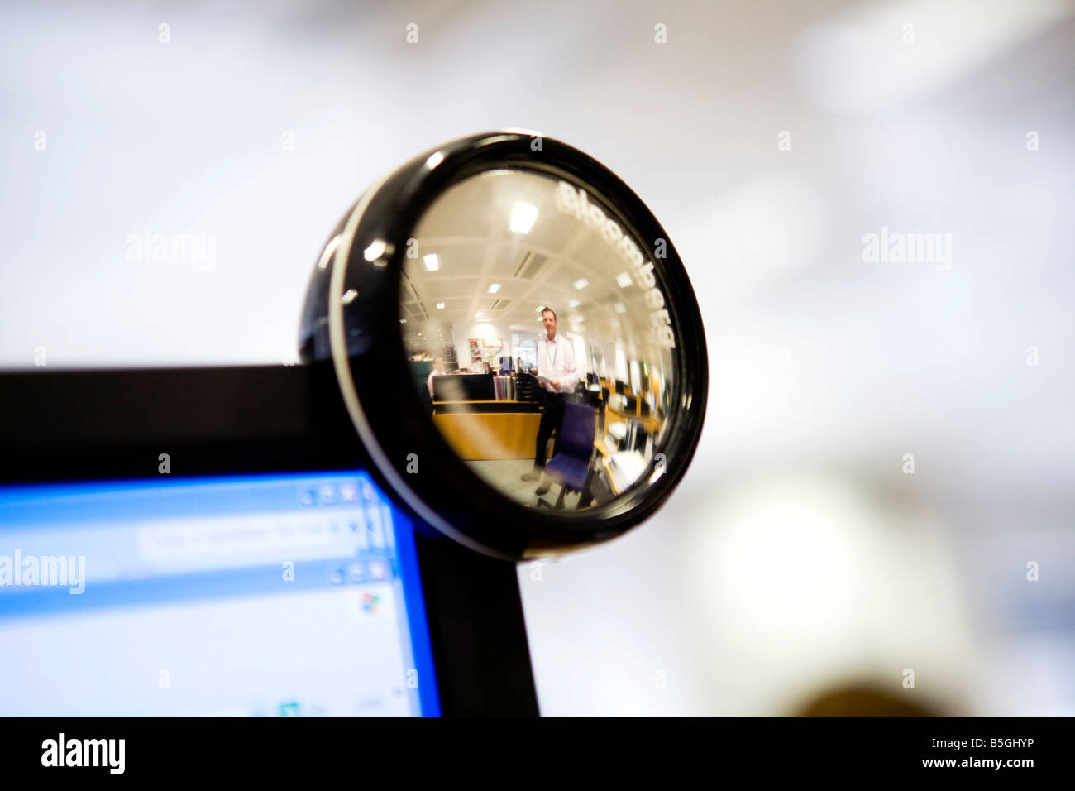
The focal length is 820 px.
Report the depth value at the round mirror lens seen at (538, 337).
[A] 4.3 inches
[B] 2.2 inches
[A] 4.3 inches
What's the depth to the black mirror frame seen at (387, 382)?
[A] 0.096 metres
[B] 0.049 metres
[A] 0.096 metres
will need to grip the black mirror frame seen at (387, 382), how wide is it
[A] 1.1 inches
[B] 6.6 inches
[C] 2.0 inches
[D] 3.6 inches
[C] 2.0 inches
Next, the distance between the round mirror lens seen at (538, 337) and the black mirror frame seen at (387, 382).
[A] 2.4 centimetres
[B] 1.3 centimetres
[A] 2.4 centimetres
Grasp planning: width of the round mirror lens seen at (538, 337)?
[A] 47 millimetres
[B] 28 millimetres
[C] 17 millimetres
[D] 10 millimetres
[A] 47 millimetres
